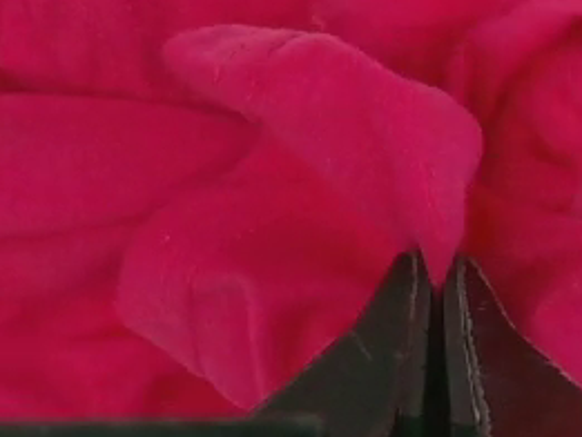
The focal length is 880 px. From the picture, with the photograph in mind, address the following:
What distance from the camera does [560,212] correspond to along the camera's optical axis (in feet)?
0.54

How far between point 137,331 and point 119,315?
0.45 inches

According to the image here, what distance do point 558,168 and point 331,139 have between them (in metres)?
0.04

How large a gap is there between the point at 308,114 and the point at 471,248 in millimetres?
40

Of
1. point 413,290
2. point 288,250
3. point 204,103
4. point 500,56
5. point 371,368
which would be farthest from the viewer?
point 204,103

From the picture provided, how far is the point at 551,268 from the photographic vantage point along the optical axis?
162mm

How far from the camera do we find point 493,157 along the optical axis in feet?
0.55

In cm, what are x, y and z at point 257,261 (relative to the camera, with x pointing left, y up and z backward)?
(0.7, -0.9, -19.2)

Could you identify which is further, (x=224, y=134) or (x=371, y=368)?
(x=224, y=134)

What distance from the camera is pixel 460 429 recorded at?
7.7 cm

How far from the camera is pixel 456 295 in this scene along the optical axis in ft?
0.40

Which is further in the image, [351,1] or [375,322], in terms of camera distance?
[351,1]

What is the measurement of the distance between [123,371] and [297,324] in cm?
7.0

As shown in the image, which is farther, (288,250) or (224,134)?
(224,134)

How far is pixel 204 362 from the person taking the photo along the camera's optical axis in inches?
7.93

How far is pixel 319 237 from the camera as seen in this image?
19.1 cm

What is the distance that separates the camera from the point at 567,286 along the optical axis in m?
0.16

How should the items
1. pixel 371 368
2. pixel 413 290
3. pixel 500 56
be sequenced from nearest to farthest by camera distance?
1. pixel 371 368
2. pixel 413 290
3. pixel 500 56

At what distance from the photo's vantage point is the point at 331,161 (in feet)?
0.56

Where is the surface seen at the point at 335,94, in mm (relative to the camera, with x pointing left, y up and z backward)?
(-9, 24, -167)

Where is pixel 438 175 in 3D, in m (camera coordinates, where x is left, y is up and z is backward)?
(-0.027, 0.008, -0.159)
